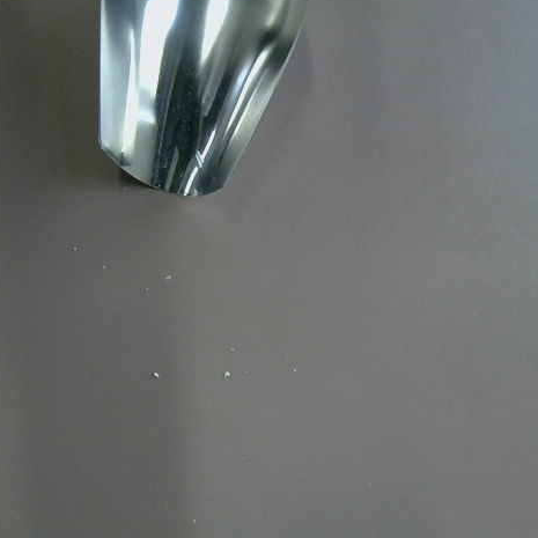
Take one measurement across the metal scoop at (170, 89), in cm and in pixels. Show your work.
Physical size ≈ 8.9 cm
Endpoints: (98, 89), (274, 89)
Size in the image = 274 - 98 = 176 px
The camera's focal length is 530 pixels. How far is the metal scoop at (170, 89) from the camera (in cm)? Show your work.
Depth = focal length × physical size / size in the image = 530 × 8.9 / 176 = 26.8 cm
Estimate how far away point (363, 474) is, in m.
0.304
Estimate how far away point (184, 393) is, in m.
0.301
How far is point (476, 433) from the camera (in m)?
0.302
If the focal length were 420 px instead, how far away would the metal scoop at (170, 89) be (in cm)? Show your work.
Depth = focal length × physical size / size in the image = 420 × 8.9 / 176 = 21.2 cm
